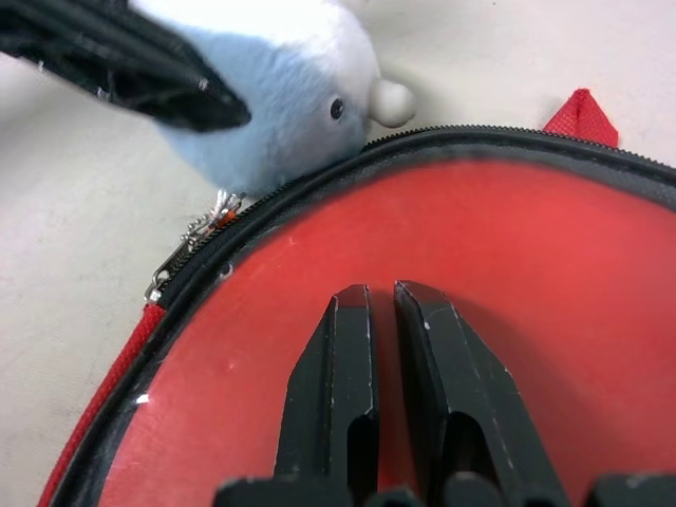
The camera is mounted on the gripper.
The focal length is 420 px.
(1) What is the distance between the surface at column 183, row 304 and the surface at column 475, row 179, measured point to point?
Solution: Just about 9.2 centimetres.
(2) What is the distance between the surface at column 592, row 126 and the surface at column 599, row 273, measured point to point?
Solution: Just about 6.2 centimetres.
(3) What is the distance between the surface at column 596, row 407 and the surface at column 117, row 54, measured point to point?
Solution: Just about 13.7 centimetres.
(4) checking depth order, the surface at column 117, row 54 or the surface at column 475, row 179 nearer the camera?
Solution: The surface at column 117, row 54 is nearer.
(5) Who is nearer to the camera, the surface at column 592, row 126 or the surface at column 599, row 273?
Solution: Pretty sure it's the surface at column 599, row 273.
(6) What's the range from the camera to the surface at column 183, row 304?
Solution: About 11.2 centimetres from the camera.
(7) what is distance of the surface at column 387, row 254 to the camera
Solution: I'd say 11.6 centimetres.
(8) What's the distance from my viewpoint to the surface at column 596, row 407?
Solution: That's 9.0 centimetres.
